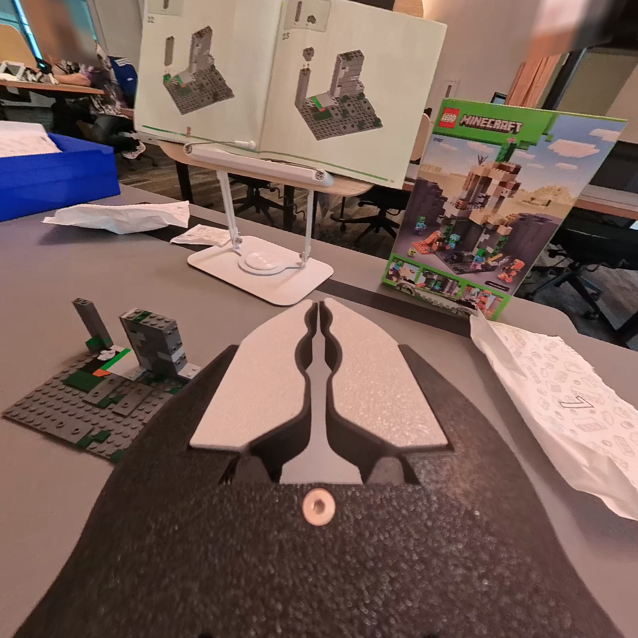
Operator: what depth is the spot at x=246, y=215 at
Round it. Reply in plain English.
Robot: The distance from the camera to the spot at x=246, y=215 is 255 cm.
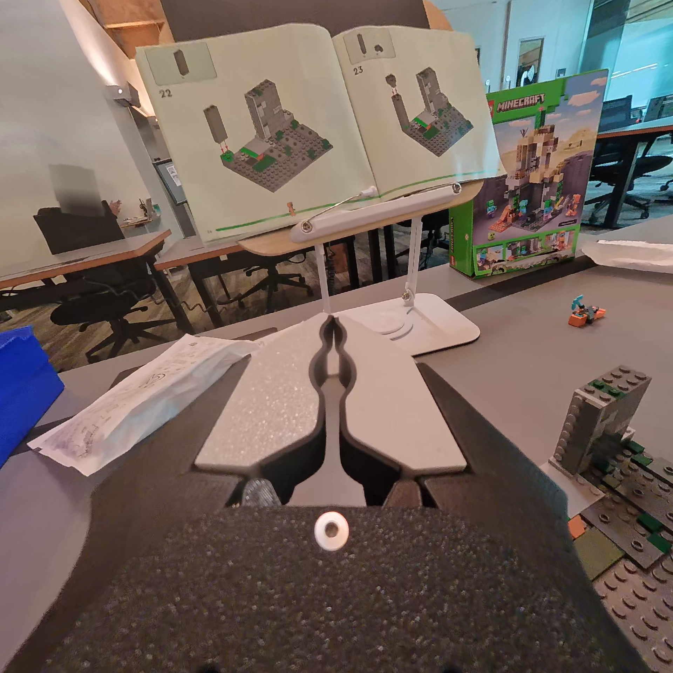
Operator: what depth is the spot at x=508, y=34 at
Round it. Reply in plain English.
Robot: The distance from the camera to the spot at x=508, y=34 is 399 cm.
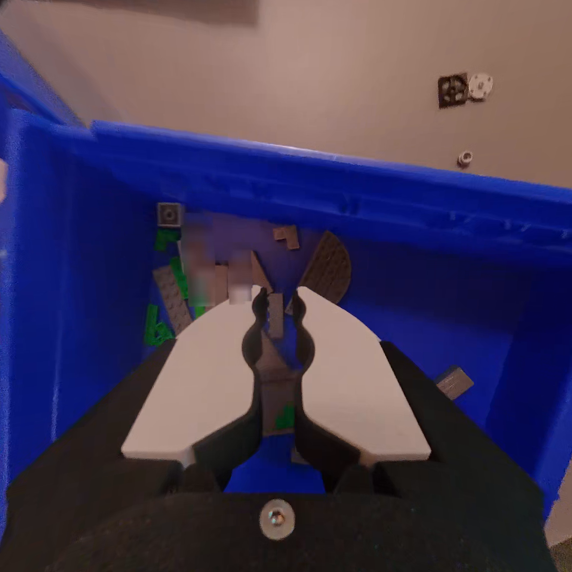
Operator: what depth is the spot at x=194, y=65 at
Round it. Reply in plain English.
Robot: The distance from the camera to the spot at x=194, y=65 is 22 cm.
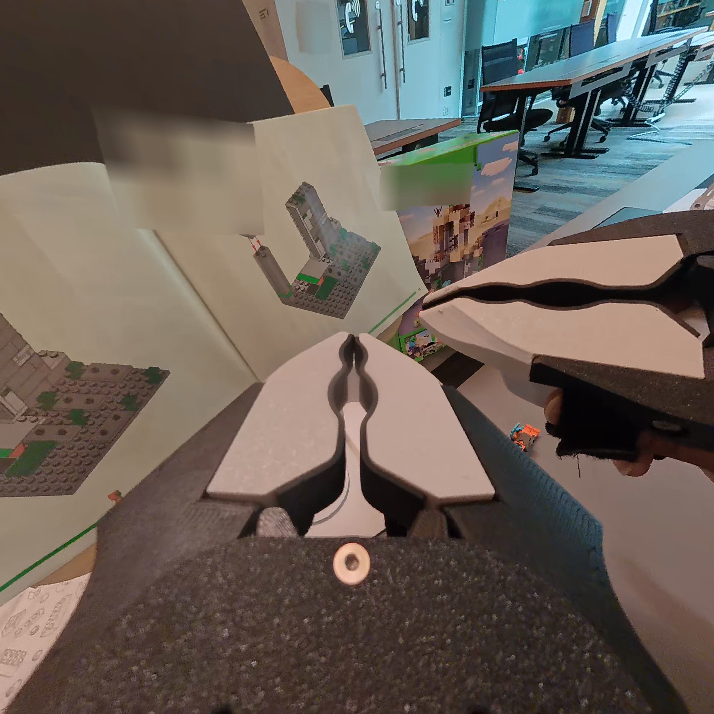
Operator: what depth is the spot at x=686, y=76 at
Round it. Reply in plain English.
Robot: The distance from the camera to the spot at x=686, y=76 is 381 cm.
